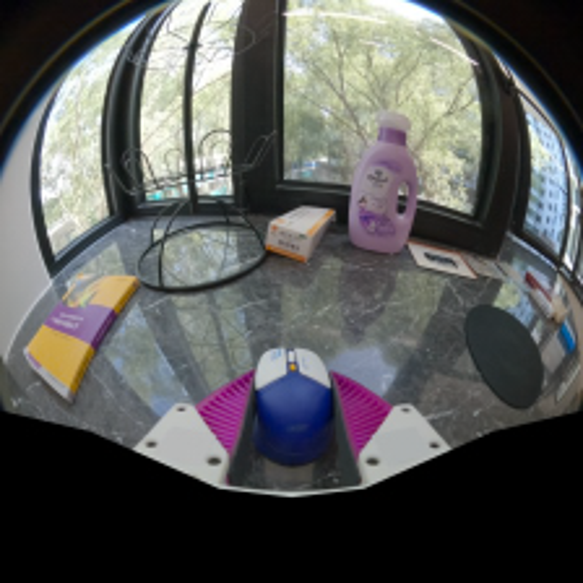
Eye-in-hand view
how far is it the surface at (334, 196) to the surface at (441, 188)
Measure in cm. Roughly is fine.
29 centimeters
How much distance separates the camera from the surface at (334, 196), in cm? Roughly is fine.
46 centimeters
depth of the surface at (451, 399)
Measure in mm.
170 millimeters
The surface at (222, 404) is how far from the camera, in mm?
105 millimeters
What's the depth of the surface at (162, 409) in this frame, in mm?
162 millimeters
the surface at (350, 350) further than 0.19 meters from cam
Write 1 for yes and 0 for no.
1
